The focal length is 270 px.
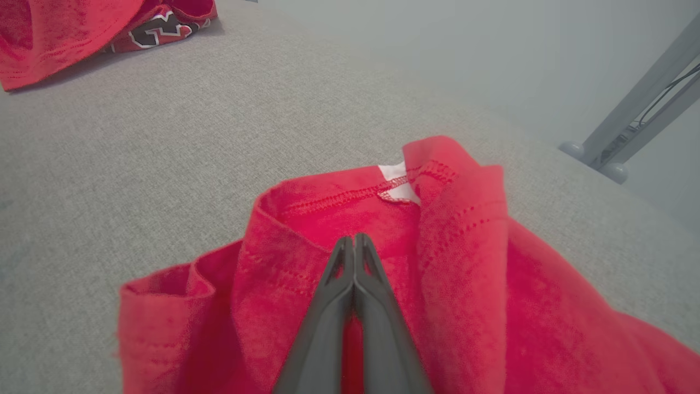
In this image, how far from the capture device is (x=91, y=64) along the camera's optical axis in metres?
0.253

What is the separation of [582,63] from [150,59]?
563 mm

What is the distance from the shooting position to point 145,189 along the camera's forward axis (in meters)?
0.167

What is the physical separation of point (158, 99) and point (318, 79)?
0.454 ft

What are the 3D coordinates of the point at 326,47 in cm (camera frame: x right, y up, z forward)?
(-2.6, 17.3, 31.3)

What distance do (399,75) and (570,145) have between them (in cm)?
37.5

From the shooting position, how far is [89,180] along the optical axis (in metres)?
0.169

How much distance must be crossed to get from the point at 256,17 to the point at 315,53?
5.03 inches

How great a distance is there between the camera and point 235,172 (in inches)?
7.04

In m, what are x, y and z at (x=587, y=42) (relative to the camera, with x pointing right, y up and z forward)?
(0.341, 0.220, 0.371)

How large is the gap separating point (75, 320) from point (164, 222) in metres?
0.060

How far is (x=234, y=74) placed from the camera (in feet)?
0.827

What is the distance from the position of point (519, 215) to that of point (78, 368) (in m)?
0.256

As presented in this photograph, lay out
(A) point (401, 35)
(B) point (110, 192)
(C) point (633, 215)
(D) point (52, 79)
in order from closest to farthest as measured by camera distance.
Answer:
(B) point (110, 192)
(C) point (633, 215)
(D) point (52, 79)
(A) point (401, 35)

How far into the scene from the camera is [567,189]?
208 mm

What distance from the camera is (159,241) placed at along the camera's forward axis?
0.484 feet

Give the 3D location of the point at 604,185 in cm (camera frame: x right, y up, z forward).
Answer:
(21.3, 0.9, 21.8)

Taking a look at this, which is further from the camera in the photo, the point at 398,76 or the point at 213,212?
the point at 398,76

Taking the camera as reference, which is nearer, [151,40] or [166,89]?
[166,89]

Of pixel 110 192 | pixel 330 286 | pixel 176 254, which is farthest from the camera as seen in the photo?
pixel 110 192

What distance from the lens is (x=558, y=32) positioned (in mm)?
387

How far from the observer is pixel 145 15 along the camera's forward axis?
0.254 metres

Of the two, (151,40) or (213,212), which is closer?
(213,212)
